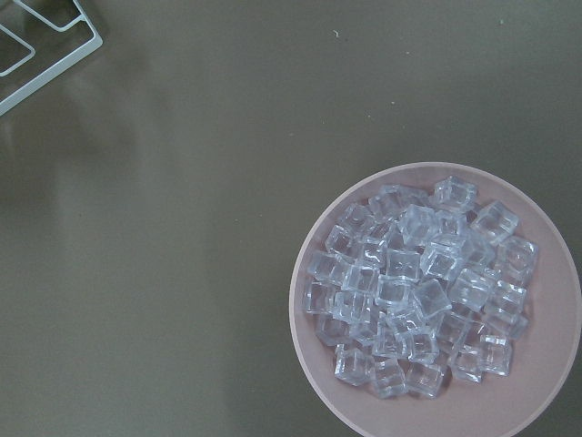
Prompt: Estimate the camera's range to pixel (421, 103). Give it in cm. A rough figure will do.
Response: The camera is 39cm from pixel (421, 103).

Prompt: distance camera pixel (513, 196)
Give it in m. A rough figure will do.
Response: The depth is 0.30m.

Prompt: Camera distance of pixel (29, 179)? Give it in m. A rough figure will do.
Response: Looks like 0.40m.

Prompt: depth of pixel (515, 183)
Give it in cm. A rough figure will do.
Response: I'd estimate 39cm.

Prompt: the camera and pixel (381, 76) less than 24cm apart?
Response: no

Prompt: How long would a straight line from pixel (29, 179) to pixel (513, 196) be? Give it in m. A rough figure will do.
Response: Estimated: 0.42m.

